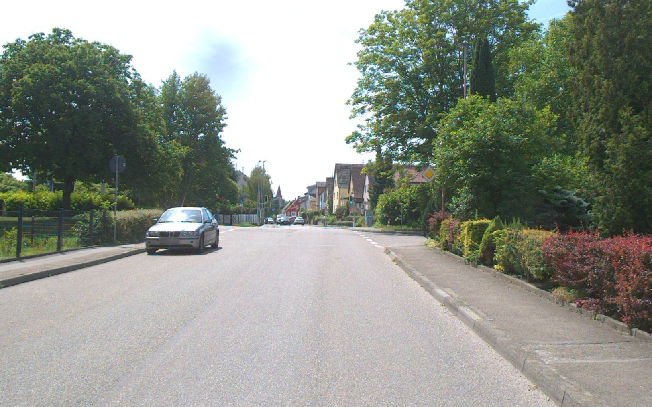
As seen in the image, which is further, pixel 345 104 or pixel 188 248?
pixel 345 104

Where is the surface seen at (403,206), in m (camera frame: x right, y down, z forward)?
(6.06, 0.20, 50.68)

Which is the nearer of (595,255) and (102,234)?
(595,255)

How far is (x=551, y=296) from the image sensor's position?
31.7 ft

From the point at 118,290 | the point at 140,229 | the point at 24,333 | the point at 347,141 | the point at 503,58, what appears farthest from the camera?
the point at 347,141

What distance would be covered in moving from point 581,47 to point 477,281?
16920 mm

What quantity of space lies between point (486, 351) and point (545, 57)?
31.3 m

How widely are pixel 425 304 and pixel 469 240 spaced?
5.49 m

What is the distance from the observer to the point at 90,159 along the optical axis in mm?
32432

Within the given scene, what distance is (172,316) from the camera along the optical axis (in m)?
8.84

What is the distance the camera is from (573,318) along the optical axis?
7932 millimetres

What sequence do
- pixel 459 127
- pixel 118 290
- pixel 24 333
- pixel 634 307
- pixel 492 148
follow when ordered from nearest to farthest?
pixel 634 307 → pixel 24 333 → pixel 118 290 → pixel 492 148 → pixel 459 127

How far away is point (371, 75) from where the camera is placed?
45.8 m

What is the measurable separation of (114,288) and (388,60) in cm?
3713

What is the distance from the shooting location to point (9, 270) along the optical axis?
13.8 m

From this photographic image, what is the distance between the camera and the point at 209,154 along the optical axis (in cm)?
6654

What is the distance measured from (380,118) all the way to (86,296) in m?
35.5

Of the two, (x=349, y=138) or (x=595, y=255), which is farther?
(x=349, y=138)

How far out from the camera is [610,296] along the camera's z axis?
25.6ft

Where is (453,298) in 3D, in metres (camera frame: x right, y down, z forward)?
(1.92, 1.36, 9.77)

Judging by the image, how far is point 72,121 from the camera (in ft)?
106

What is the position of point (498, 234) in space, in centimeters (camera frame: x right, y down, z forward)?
(342, 59, 1279)

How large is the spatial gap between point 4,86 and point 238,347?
31.3 m
